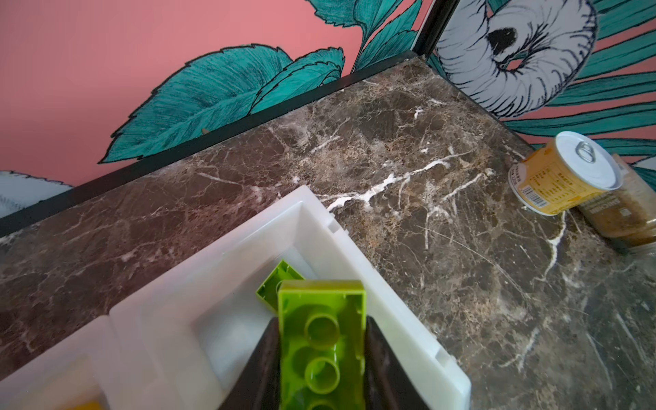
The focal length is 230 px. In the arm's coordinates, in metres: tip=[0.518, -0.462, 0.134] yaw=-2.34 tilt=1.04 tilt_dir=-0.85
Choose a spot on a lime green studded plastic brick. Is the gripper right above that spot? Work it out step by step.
Lime green studded plastic brick: pixel (321, 354)
Spot straight below the gripper: (319, 331)
Offset right in the image ~ -0.001 m
Offset up in the image ~ -0.008 m
Image right, in the arm's axes = (cos(yaw), sin(yaw)) = (cos(-2.34), sin(-2.34)) = (-0.696, -0.718)
Image up, in the arm's axes = (-sin(yaw), cos(yaw)) = (0.718, -0.696)
Move = offset right * image right + offset up * image up = -0.001 * (-0.696, -0.718) + (-0.008) * (0.718, -0.696) = (-0.005, 0.006) m
Goal = tip + move = (0.518, -0.462) + (-0.005, 0.006) = (0.513, -0.456) m
Distance to move = sqrt((-0.005)**2 + 0.006**2) = 0.008 m
Lined up (within 0.02 m)? 0.008 < 0.02, so yes
